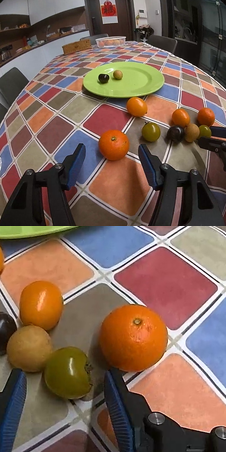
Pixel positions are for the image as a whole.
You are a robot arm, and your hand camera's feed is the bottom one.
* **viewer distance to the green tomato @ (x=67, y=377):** 11.8 cm
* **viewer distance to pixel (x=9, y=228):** 20.0 cm
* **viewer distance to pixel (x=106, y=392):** 11.5 cm
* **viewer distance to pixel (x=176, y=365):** 14.7 cm
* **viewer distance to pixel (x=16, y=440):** 11.8 cm
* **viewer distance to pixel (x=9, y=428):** 7.9 cm
